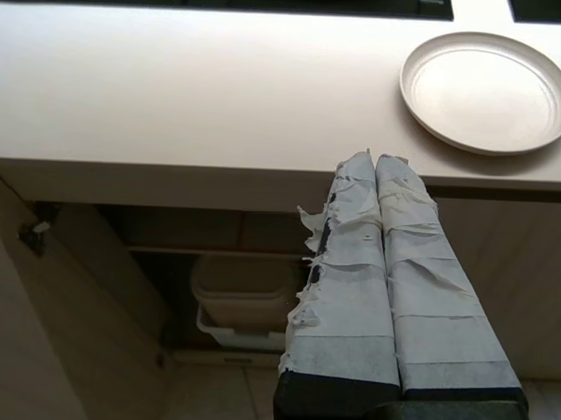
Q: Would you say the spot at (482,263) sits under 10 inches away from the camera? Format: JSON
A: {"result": false}
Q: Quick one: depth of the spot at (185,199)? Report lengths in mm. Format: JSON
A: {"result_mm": 571}
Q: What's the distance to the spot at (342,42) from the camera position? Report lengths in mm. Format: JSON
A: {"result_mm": 606}
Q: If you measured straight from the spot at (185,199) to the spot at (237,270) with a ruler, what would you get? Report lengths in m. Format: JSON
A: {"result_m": 0.478}
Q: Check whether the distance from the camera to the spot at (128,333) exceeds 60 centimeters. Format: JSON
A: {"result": true}
